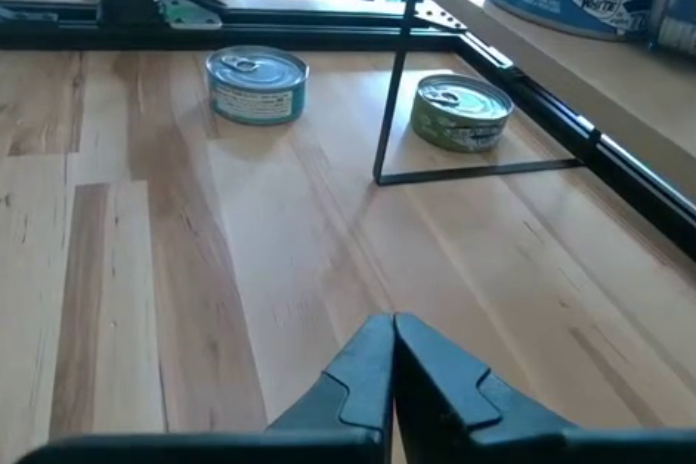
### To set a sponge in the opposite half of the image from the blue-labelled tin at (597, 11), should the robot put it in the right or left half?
Left.

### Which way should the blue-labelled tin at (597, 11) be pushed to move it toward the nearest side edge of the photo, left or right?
Right.

